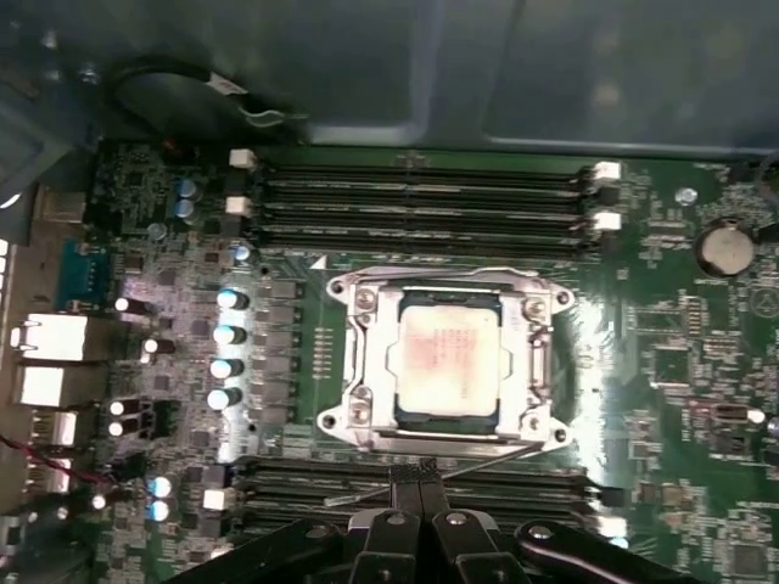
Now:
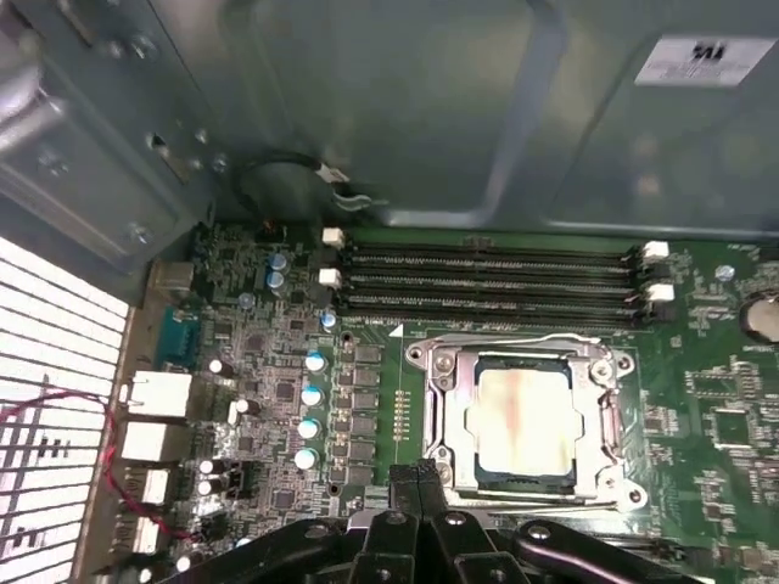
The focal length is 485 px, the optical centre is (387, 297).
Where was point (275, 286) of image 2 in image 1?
[185, 215]
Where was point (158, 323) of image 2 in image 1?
[57, 258]
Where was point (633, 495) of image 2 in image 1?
[558, 434]
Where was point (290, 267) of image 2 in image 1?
[202, 193]
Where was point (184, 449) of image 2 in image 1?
[96, 389]
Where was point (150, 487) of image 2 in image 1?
[58, 429]
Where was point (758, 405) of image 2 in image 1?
[702, 342]
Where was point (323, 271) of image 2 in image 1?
[230, 200]
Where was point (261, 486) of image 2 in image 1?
[178, 424]
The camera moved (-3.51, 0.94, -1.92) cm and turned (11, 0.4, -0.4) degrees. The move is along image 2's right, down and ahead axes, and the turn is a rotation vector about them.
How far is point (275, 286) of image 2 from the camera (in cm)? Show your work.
In image 1: (185, 215)
Lens distortion: small
With the camera's turn undone = (185, 215) rotated by (-11, -0.4, 0.4) degrees = (184, 307)
Shift in x = 184 - 275 = -91 px
Pixels from centre = 184 - 387 = -203 px
Depth = (focal length * move right - pixels from centre * move ahead) / shift = (485 * (-3.51) - (-203) * (-1.92)) / (-91) = (-1702.35 - 389.76) / (-91) = -2092.11 / (-91) = 23.0 cm
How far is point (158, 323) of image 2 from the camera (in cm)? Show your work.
In image 1: (57, 258)
Lens distortion: small
With the camera's turn undone = (57, 258) rotated by (-11, -0.4, 0.4) degrees = (51, 349)
Shift in x = 51 - 158 = -107 px
Pixels from centre = 51 - 387 = -336 px
Depth = (focal length * move right - pixels from centre * move ahead) / shift = (485 * (-3.51) - (-336) * (-1.92)) / (-107) = (-1702.35 - 645.12) / (-107) = -2347.47 / (-107) = 21.9 cm
